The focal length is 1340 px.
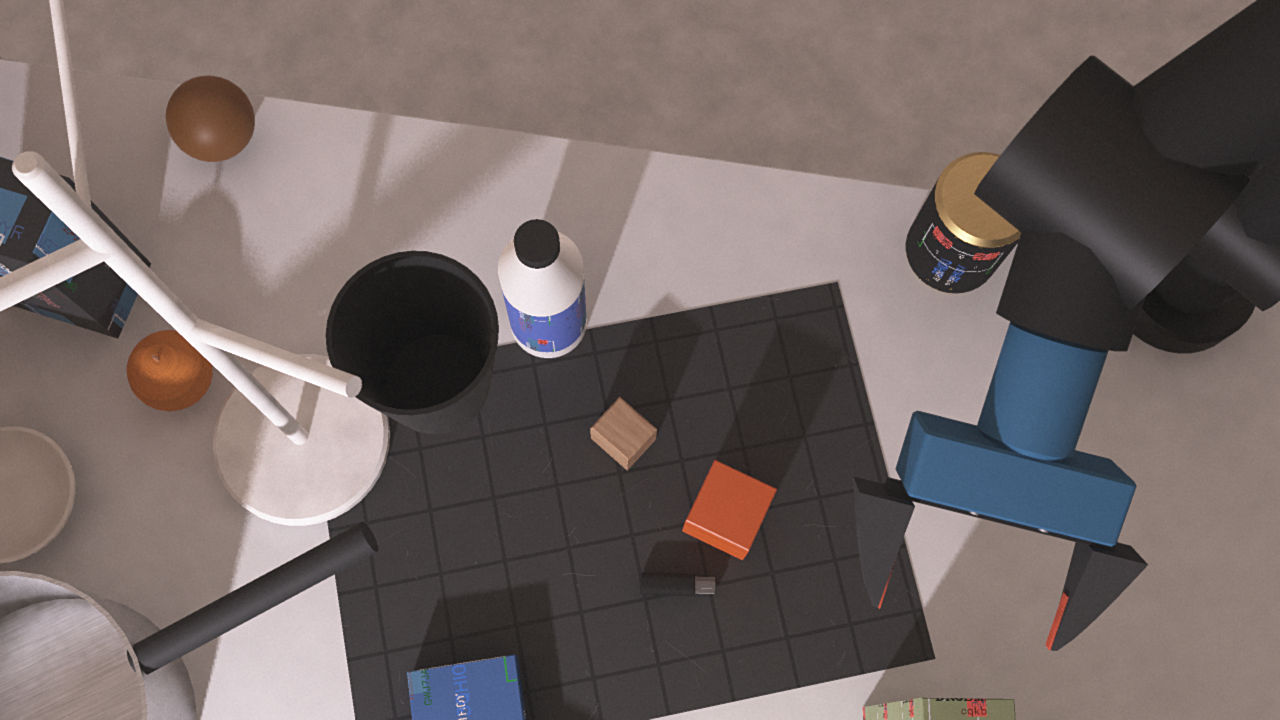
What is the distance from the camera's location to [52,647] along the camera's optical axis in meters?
0.96

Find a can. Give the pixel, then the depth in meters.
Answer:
[959, 230], 0.955 meters

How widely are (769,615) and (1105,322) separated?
45.0 centimetres

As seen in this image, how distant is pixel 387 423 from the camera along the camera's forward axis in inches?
39.65

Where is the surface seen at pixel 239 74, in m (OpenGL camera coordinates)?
(-0.557, 0.397, -1.865)

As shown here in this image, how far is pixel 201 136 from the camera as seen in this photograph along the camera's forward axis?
1.02 metres

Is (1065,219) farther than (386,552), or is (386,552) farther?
(386,552)

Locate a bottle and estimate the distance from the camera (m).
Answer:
(543,289), 0.905 m

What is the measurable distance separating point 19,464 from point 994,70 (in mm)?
1397

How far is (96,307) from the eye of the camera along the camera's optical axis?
983 millimetres

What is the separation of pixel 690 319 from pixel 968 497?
0.44m

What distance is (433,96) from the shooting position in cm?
186.1

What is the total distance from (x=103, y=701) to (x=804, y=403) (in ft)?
1.82

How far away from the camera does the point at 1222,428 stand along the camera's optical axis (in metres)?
1.03

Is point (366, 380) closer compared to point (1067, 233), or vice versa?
point (1067, 233)

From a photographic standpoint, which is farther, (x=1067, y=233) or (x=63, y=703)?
(x=63, y=703)

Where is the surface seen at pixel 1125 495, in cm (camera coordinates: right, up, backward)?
(22.7, -6.3, -62.7)

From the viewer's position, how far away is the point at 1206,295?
3.220ft

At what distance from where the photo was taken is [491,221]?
1.07 meters
